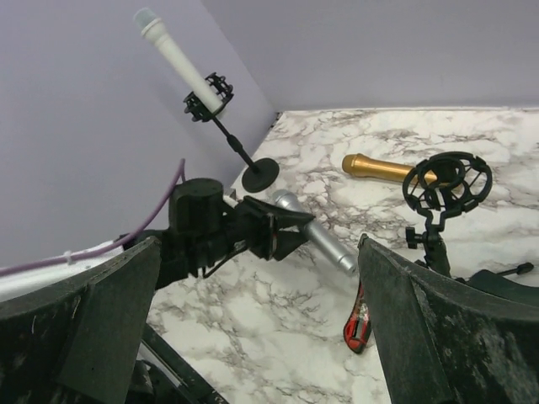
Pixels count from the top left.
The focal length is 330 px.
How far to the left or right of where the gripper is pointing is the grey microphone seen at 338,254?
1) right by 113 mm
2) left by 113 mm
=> 1) right by 113 mm
